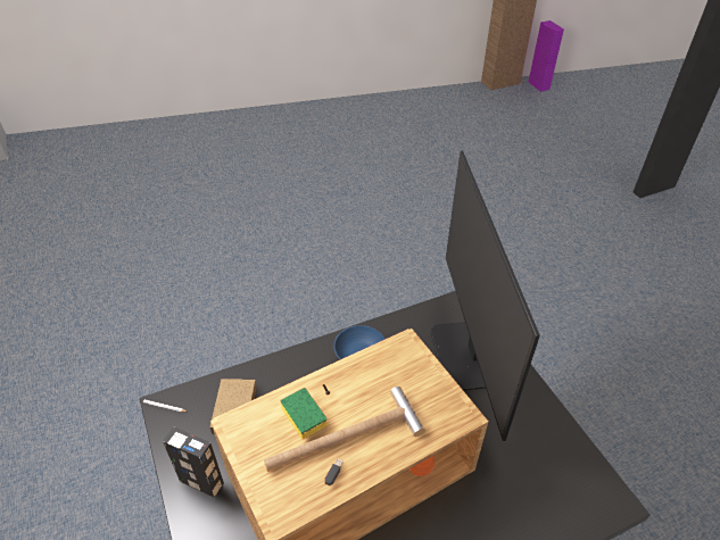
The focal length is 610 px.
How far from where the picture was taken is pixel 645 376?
2468mm

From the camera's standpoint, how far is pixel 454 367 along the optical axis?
1.60 metres

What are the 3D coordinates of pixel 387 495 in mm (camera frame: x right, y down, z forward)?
(61, 496, 1350)

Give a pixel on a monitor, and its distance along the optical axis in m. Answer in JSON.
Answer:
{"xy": [485, 307], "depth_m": 1.427}

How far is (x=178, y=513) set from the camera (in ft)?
4.39

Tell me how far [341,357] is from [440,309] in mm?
335

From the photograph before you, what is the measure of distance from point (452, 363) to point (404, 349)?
26.6cm

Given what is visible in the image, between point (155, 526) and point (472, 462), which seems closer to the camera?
point (472, 462)

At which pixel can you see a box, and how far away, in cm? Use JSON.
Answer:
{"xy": [193, 462], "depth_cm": 126.9}

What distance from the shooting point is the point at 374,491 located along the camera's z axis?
1.35 m

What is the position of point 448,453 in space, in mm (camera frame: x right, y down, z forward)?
(207, 426, 1421)

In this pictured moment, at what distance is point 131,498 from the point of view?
2.12 m

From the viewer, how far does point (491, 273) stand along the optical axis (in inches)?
53.22

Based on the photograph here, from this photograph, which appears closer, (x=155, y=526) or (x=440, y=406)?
(x=440, y=406)

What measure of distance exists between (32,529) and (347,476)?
1433 mm

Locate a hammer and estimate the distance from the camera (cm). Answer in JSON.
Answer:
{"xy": [352, 432], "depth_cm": 121.7}

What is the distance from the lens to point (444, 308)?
1.76 m

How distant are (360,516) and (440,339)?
53.6cm

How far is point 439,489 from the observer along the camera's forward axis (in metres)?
1.36

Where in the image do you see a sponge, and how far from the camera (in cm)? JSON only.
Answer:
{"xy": [304, 413], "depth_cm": 124.3}

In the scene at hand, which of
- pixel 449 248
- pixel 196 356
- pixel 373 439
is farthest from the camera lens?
pixel 196 356
